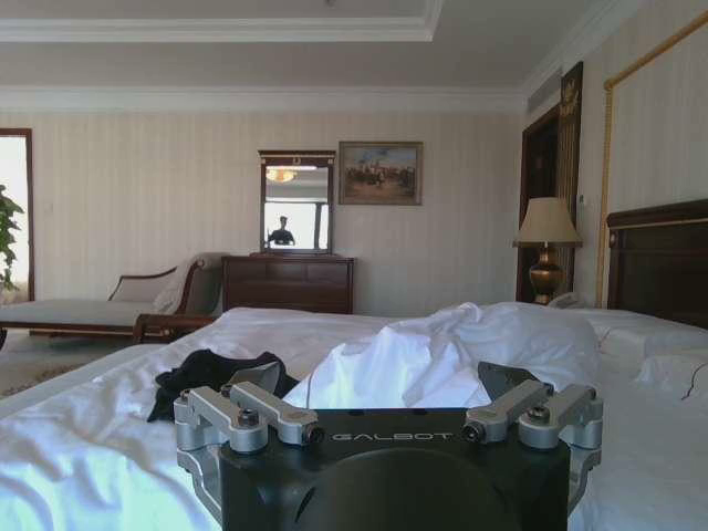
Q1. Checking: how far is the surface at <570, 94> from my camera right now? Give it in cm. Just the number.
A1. 302.2

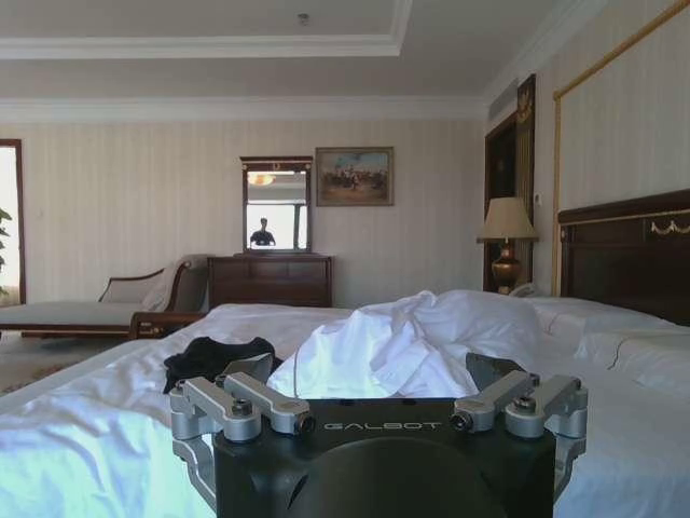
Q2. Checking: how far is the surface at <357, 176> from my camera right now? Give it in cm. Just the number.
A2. 435.0

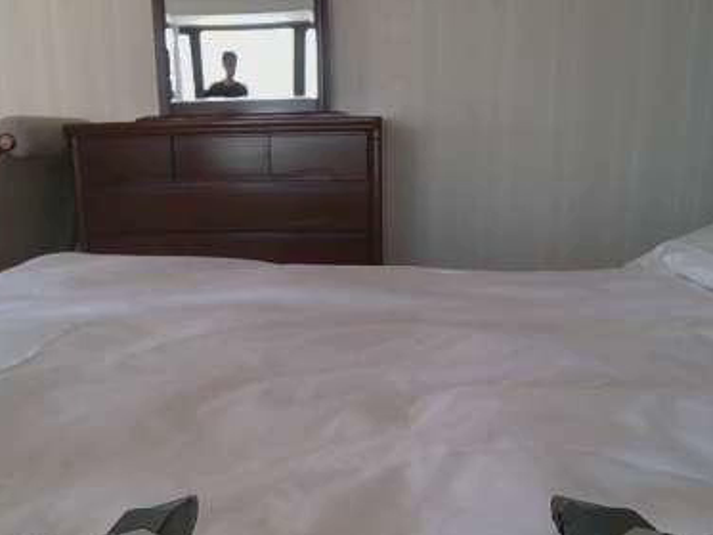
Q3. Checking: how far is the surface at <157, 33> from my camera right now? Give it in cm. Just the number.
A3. 306.4

